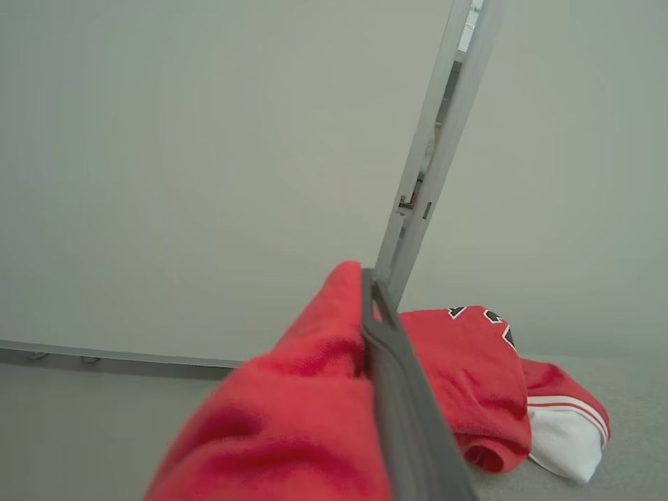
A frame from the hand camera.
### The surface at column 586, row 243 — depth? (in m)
0.728 m.

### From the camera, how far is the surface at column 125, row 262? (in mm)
614 mm.

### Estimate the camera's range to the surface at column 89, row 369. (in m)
0.726 m.

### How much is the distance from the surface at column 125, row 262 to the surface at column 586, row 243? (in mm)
939 mm.

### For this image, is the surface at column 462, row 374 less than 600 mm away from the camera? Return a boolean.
True

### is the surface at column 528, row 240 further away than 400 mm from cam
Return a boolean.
True

